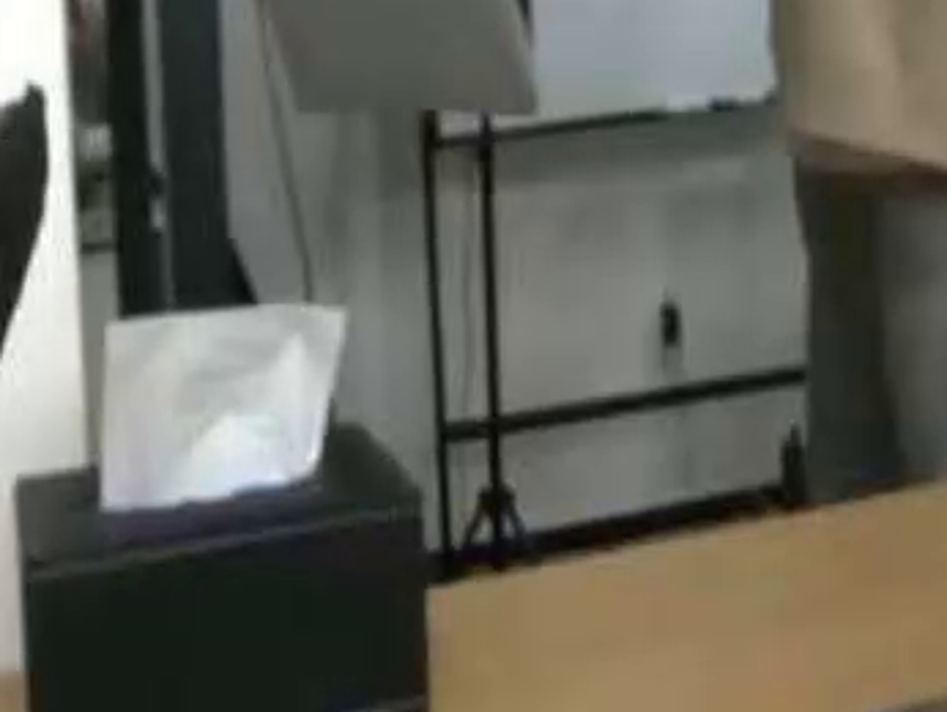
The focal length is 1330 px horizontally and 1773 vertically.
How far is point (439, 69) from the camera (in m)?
1.99
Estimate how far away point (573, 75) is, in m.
3.02
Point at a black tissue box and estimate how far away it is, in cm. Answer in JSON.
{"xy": [250, 628], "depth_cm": 67.9}
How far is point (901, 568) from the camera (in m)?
0.84
